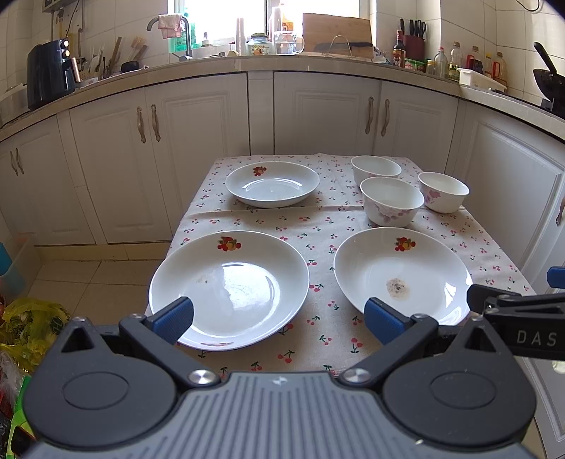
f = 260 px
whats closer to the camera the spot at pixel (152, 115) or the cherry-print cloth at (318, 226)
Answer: the cherry-print cloth at (318, 226)
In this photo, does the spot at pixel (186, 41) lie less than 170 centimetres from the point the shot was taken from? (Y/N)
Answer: Y
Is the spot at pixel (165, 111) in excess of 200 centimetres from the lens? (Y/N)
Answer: N
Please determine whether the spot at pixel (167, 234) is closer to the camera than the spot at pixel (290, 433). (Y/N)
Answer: N
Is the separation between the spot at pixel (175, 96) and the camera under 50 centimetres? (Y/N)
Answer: N
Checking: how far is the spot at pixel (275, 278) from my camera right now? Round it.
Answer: roughly 32 centimetres
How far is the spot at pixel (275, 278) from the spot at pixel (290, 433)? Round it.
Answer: roughly 28 centimetres
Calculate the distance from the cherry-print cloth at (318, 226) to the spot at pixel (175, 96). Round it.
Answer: roughly 73 centimetres
